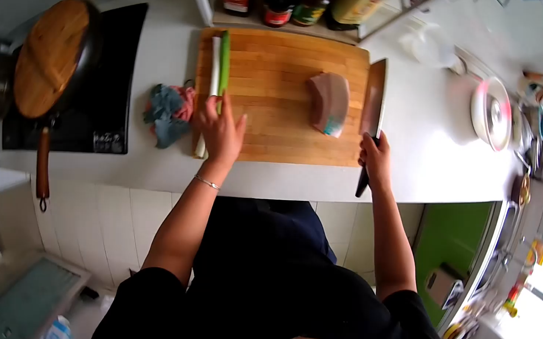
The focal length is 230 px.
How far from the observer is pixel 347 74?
51.9 centimetres

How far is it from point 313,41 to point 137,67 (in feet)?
1.482

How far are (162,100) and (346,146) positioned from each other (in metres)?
0.452

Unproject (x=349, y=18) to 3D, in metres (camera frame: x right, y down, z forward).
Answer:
(0.175, -0.339, 0.401)

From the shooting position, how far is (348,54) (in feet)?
1.657

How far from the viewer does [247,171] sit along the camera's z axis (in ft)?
1.757

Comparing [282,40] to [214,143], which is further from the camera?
[282,40]

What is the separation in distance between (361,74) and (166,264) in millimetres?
599

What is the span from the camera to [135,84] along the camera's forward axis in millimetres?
474

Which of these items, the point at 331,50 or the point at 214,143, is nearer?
the point at 214,143

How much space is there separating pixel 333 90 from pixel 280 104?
128mm

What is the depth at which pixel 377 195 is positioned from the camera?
39.9 cm

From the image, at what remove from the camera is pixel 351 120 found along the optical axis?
530 mm

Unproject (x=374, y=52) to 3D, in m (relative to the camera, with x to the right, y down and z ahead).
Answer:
(0.311, -0.353, 0.568)

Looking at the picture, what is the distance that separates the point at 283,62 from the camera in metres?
0.497

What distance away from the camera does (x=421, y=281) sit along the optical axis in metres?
1.155

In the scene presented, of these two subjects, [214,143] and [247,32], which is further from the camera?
[247,32]

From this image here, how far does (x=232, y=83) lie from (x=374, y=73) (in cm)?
32.8

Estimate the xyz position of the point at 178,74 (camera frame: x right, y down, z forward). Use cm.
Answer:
(-22.5, -23.3, 48.5)

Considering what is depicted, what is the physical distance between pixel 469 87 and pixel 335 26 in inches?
22.95

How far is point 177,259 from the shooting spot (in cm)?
30.5
